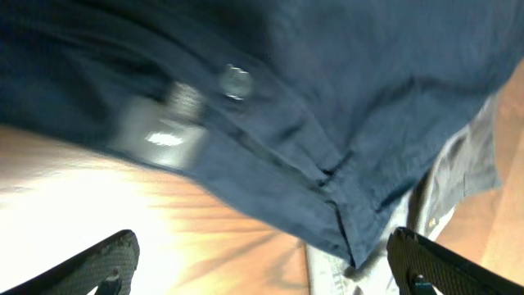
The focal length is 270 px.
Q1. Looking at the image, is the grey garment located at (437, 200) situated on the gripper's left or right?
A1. right

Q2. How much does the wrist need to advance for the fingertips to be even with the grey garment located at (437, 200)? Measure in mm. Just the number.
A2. 238

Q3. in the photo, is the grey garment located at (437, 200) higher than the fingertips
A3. yes

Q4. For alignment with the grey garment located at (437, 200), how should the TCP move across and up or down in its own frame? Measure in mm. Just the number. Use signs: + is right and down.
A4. [250, 162]

